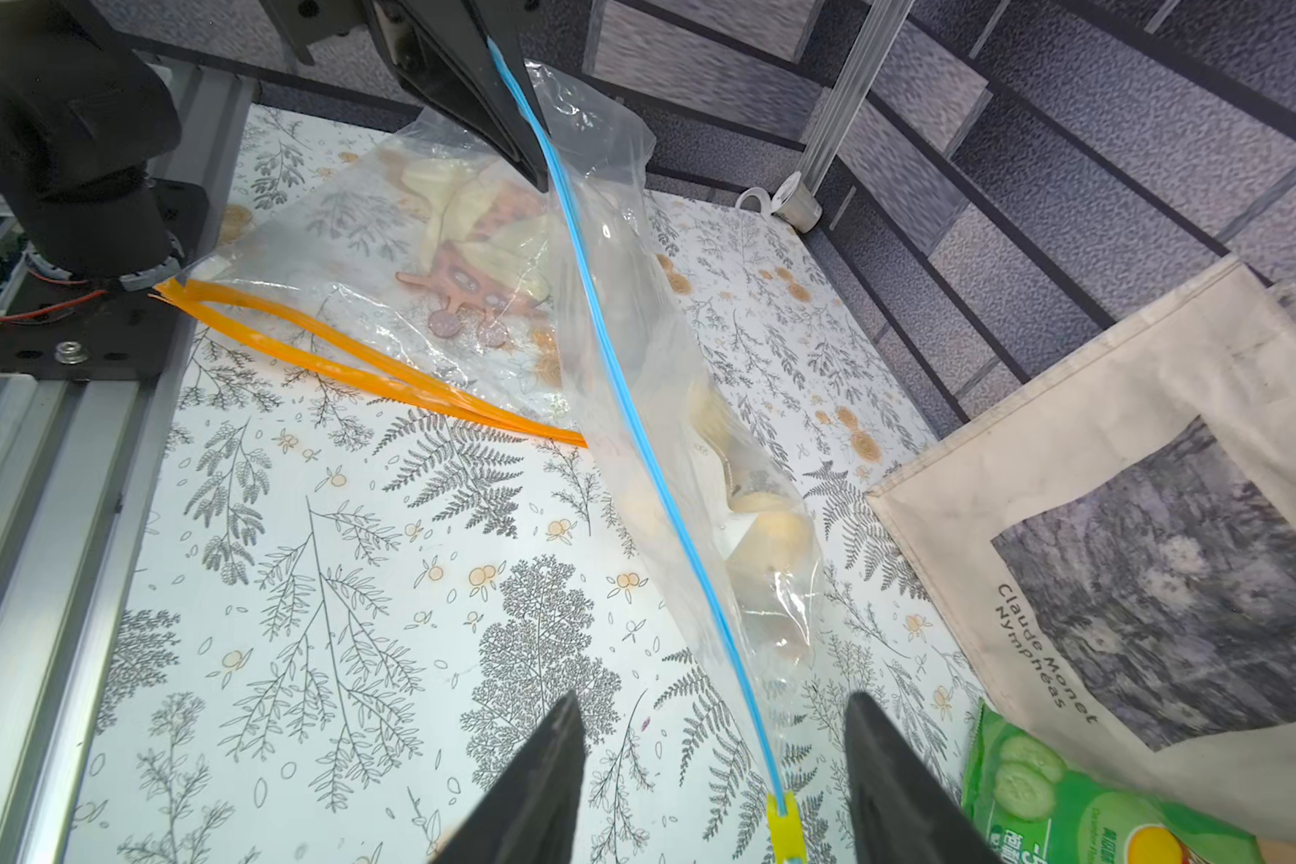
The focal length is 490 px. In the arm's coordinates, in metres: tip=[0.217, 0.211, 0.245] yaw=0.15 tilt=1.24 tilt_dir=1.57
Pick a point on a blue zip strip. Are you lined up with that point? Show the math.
Blue zip strip: at (547, 147)
Spot straight below the gripper: (532, 849)
Offset right in the picture ≈ -0.074 m, after correcting for the viewing angle (in raw pixels, the point is right of the landing spot)
Offset up in the picture ≈ 0.179 m
Picture right, in the arm's axes = (cos(yaw), sin(yaw)) = (cos(0.15), sin(0.15)) = (0.989, 0.149)
Picture up, in the arm's axes = (-sin(yaw), cos(yaw)) = (-0.149, 0.989)
Move = offset right * picture right + offset up * picture up = -0.074 * (0.989, 0.149) + 0.179 * (-0.149, 0.989) = (-0.100, 0.166) m
New position = tip + move = (0.217, 0.211) + (-0.100, 0.166) = (0.117, 0.377) m
Distance to move = sqrt((-0.100)^2 + 0.166^2) = 0.194 m
Lined up (within 0.02 m)? 0.194 >= 0.02, so no
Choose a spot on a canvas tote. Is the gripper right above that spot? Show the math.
Canvas tote: at (1146, 533)
Spot straight below the gripper: (532, 849)
Offset right in the picture ≈ 0.324 m
Offset up in the picture ≈ 0.149 m
Picture right, in the arm's axes = (cos(yaw), sin(yaw)) = (cos(0.15), sin(0.15)) = (0.989, 0.149)
Picture up, in the arm's axes = (-sin(yaw), cos(yaw)) = (-0.149, 0.989)
Move = offset right * picture right + offset up * picture up = 0.324 * (0.989, 0.149) + 0.149 * (-0.149, 0.989) = (0.298, 0.196) m
New position = tip + move = (0.217, 0.211) + (0.298, 0.196) = (0.515, 0.407) m
Distance to move = sqrt(0.298^2 + 0.196^2) = 0.357 m
Lined up (within 0.02 m)? 0.357 >= 0.02, so no
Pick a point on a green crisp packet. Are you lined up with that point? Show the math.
Green crisp packet: at (1058, 825)
Spot straight below the gripper: (532, 849)
Offset right in the picture ≈ 0.295 m
Offset up in the picture ≈ 0.016 m
Picture right, in the arm's axes = (cos(yaw), sin(yaw)) = (cos(0.15), sin(0.15)) = (0.989, 0.149)
Picture up, in the arm's axes = (-sin(yaw), cos(yaw)) = (-0.149, 0.989)
Move = offset right * picture right + offset up * picture up = 0.295 * (0.989, 0.149) + 0.016 * (-0.149, 0.989) = (0.289, 0.060) m
New position = tip + move = (0.217, 0.211) + (0.289, 0.060) = (0.506, 0.271) m
Distance to move = sqrt(0.289^2 + 0.060^2) = 0.295 m
Lined up (within 0.02 m)? 0.295 >= 0.02, so no
